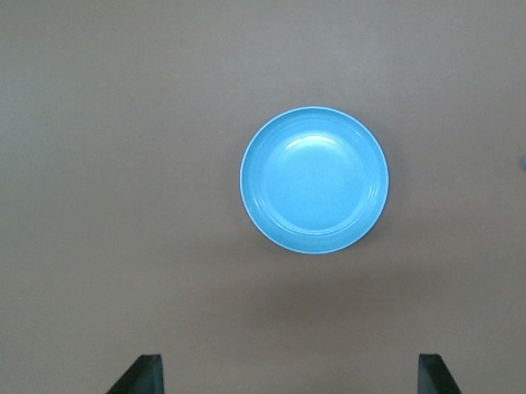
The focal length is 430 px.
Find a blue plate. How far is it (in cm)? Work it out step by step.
Position in the image: (314, 170)
Opposite edges: (262, 128), (366, 232)
Apparent span = √((366 - 262)² + (232 - 128)²) = 147 px
Real span ≈ 19.6 cm
Depth = focal length · real span / apparent span = 430 · 19.6 / 147 = 57.3 cm
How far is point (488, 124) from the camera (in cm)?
58.3
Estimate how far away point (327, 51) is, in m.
0.57
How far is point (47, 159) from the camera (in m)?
0.60
